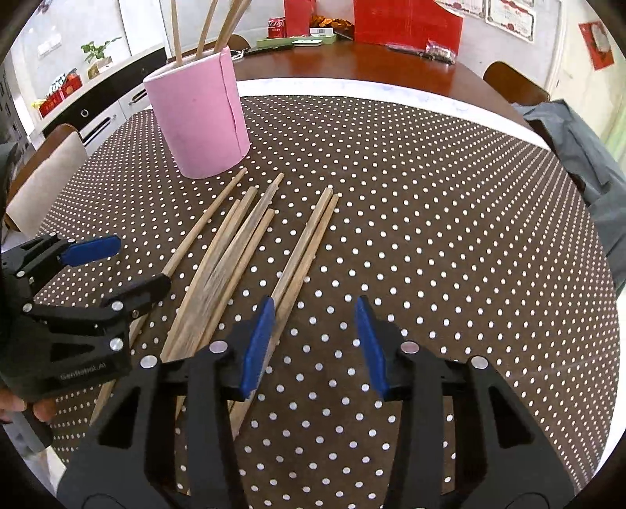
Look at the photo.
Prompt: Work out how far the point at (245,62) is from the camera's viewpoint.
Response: Around 20.3 inches.

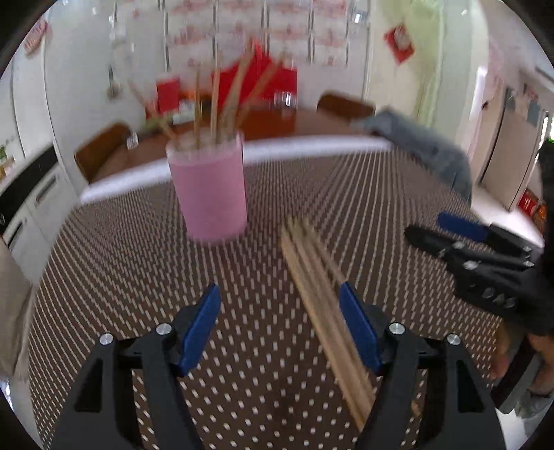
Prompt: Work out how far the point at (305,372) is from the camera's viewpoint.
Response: Around 6.3 inches.

